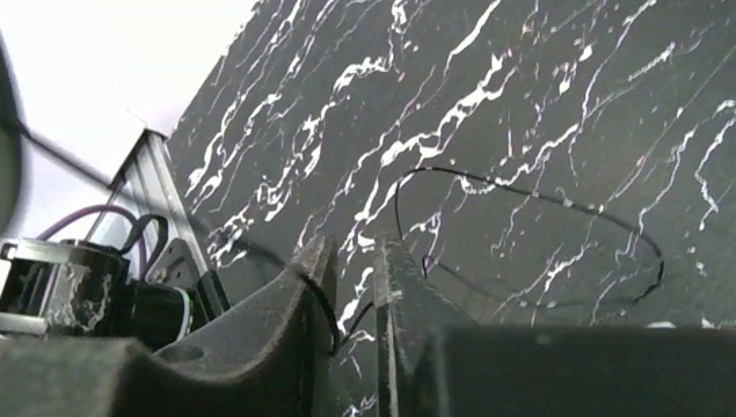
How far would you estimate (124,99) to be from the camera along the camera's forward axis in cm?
71.2

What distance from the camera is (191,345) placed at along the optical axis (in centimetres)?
7.8

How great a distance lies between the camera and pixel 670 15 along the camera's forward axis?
0.296m

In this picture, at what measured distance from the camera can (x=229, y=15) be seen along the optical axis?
0.700 metres

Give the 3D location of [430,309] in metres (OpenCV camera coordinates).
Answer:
(0.010, 0.016, 0.093)

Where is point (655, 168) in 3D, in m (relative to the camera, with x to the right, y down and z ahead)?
(0.138, -0.019, 0.276)

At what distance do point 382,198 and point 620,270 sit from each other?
174 millimetres

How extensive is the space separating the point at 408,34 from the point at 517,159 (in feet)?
0.532

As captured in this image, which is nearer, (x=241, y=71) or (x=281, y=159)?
(x=281, y=159)

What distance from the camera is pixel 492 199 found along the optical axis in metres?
0.339

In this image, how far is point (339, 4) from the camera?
535 mm

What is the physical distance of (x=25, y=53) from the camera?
637 mm

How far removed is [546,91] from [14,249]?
0.381 metres

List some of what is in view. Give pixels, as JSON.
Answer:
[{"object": "black cable", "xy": [538, 195]}]

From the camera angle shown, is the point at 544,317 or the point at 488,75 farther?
the point at 488,75

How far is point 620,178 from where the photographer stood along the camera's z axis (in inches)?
11.33

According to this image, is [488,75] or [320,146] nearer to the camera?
[488,75]

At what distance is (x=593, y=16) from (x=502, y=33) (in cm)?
6.3
